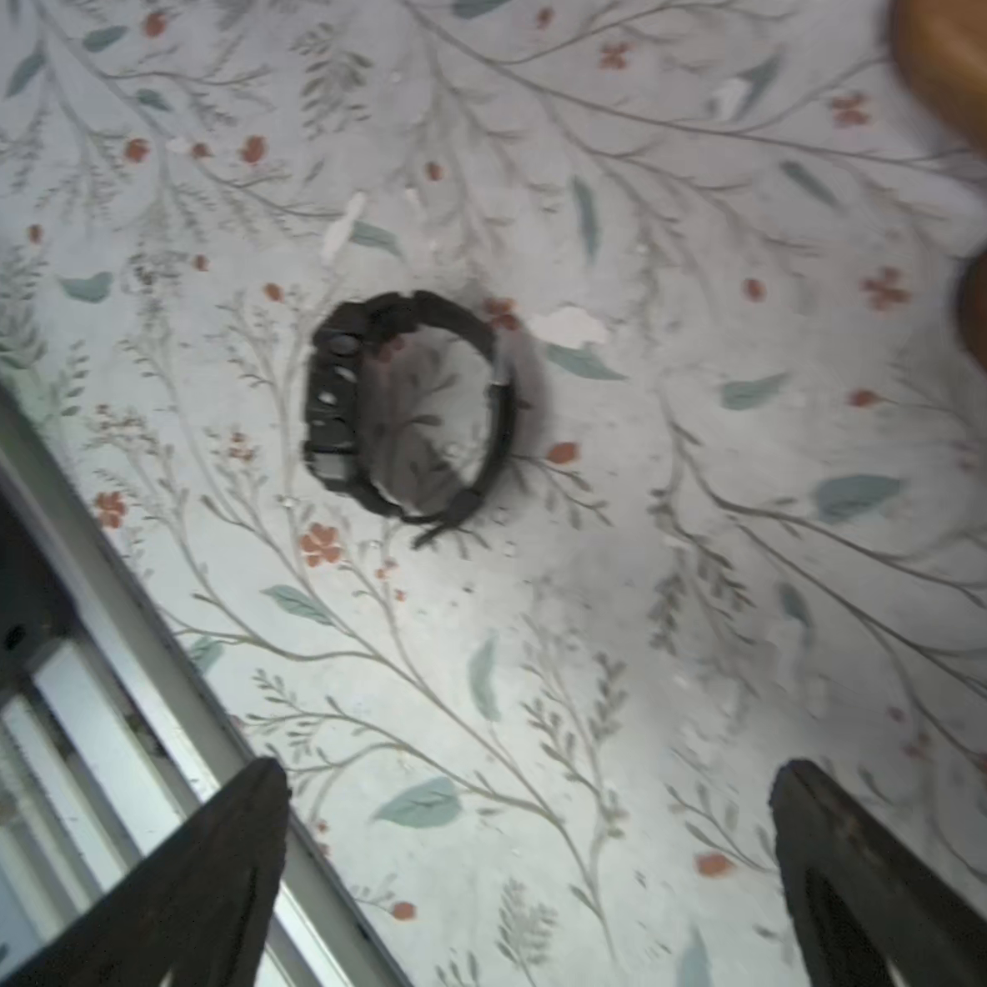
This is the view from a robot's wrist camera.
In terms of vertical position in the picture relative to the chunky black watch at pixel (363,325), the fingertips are further down.
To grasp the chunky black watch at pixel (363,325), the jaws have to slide left.
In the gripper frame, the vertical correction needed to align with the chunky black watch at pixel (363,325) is 0.05 metres up.
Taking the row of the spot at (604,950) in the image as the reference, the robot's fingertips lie above it.
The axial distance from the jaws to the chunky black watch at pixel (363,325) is 0.11 metres.
